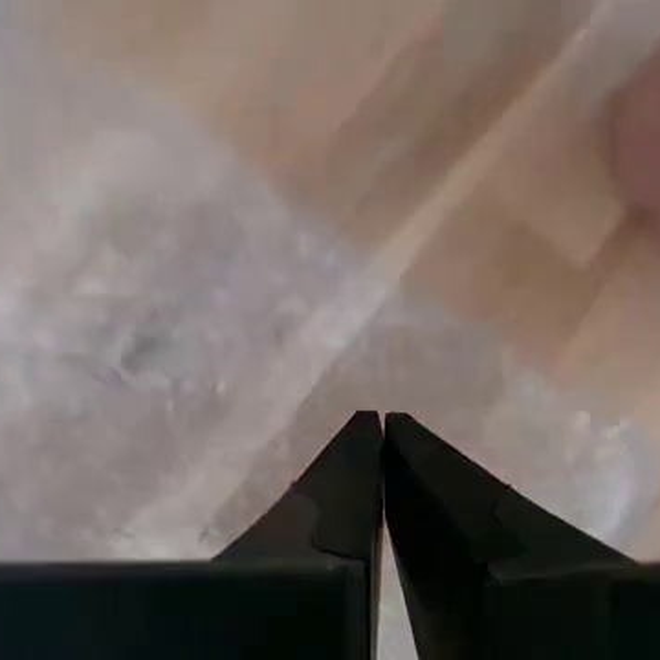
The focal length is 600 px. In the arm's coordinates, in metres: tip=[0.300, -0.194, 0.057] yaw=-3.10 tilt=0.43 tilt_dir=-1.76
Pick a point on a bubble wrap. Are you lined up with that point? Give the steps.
Bubble wrap: at (292, 349)
Going straight down, the gripper lands at: (339, 415)
Error right in the picture: about -0.014 m
Error up in the picture: about 0.020 m
Picture right, in the arm's axes = (cos(yaw), sin(yaw)) = (cos(-3.10), sin(-3.10)) = (-0.999, -0.042)
Picture up, in the arm's axes = (-sin(yaw), cos(yaw)) = (0.042, -0.999)
Move = error right * picture right + error up * picture up = -0.014 * (-0.999, -0.042) + 0.020 * (0.042, -0.999) = (0.015, -0.019) m
New position = tip + move = (0.300, -0.194) + (0.015, -0.019) = (0.315, -0.213) m
Distance to move = sqrt(0.015^2 + (-0.019)^2) = 0.024 m
Lined up (within 0.02 m)? 0.024 >= 0.02, so no
